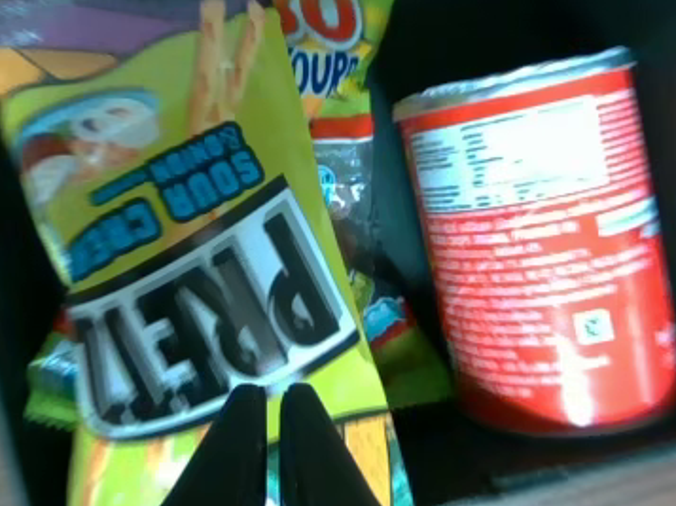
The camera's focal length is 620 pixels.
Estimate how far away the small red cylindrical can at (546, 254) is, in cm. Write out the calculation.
Actual size ≈ 9.9 cm
Endpoints: (510, 72), (583, 432)
Size in pixels = sqrt((583 - 510)^2 + (432 - 72)^2) = 367 px
Depth = focal length * actual size / size in pixels = 620 * 9.9 / 367 = 16.7 cm
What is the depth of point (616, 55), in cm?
16.2
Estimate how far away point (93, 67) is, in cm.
13.7
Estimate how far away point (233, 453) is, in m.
0.070
